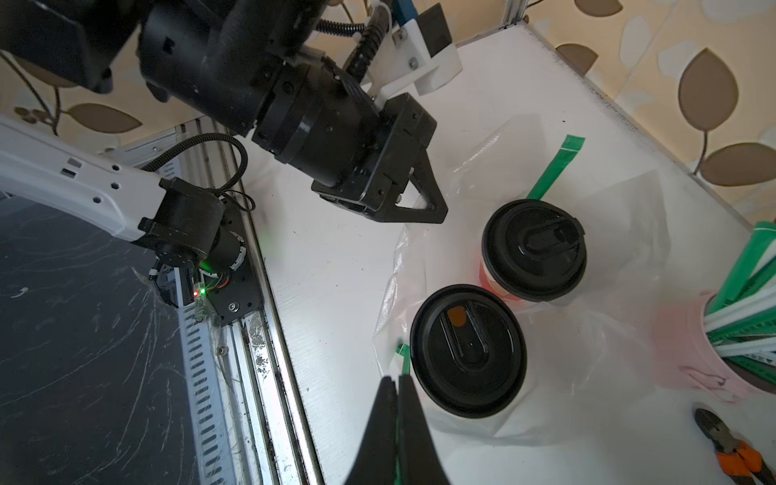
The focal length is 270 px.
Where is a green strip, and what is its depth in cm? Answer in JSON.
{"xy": [572, 144], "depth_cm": 20.8}
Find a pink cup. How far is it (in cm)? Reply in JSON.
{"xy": [688, 362], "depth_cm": 28.6}
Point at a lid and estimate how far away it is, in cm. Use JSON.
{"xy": [467, 344], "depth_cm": 21.0}
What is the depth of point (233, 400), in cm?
35.5
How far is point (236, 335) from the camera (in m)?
0.387
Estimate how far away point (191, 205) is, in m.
0.313
